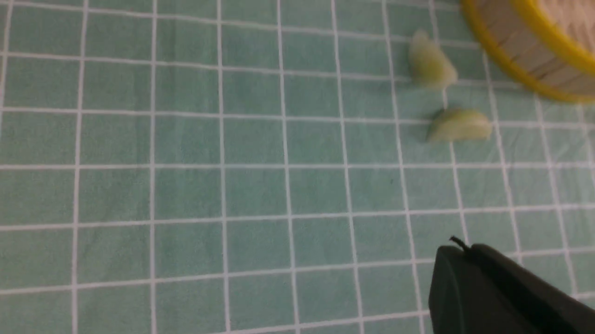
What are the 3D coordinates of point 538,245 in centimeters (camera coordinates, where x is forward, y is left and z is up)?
(36.0, -20.3, -6.2)

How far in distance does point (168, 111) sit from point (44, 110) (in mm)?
81

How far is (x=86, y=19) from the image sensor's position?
311 mm

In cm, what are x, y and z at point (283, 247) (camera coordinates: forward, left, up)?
(30.7, 1.2, -5.5)

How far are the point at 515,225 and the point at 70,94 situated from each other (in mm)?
363

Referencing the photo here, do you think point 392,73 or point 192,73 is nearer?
point 192,73

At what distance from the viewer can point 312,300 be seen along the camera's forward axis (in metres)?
0.304

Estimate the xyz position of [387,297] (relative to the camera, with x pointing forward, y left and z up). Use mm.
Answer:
(317, -66, -95)

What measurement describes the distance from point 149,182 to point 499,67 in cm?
32.7

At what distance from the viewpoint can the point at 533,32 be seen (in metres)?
0.337

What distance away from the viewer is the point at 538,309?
8.5 cm

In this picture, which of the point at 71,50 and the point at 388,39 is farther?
the point at 388,39

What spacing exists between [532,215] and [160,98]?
1.061 ft

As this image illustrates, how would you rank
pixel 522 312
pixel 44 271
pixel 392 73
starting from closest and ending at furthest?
pixel 522 312, pixel 44 271, pixel 392 73

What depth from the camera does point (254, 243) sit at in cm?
30.3

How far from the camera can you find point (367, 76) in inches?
14.21

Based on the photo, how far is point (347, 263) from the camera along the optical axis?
316 millimetres

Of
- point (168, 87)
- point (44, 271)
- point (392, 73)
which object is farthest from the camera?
point (392, 73)

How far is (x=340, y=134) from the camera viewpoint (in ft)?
1.116

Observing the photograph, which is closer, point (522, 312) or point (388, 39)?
point (522, 312)

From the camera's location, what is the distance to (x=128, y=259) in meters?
0.281

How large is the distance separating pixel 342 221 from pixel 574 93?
22.9 cm

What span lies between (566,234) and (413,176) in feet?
0.494
